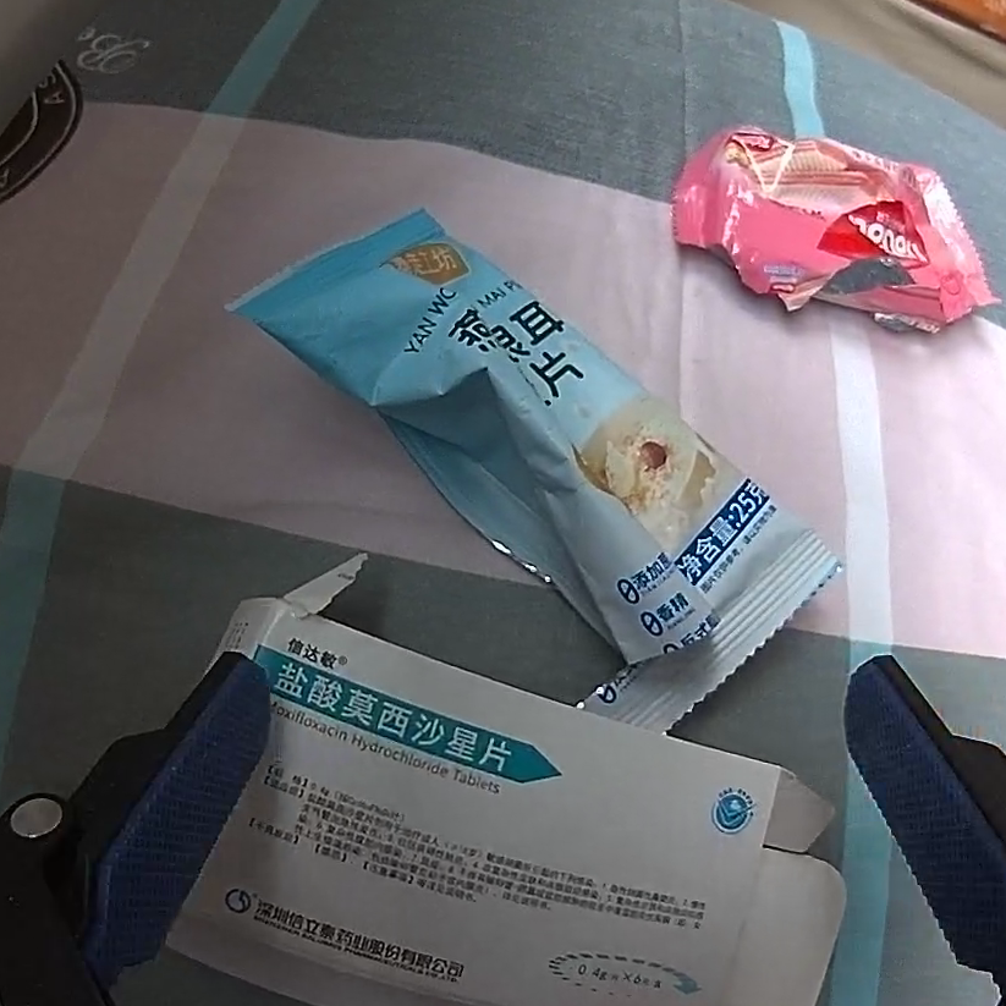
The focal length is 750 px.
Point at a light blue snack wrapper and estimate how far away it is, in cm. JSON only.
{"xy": [537, 436], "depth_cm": 13.7}
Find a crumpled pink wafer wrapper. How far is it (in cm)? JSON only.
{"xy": [831, 231], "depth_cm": 21.1}
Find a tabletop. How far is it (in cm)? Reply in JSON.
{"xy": [1000, 450], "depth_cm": 22.7}
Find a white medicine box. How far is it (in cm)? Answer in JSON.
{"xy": [500, 870], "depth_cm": 12.0}
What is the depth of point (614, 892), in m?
0.123
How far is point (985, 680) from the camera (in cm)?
18.7
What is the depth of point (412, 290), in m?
0.148
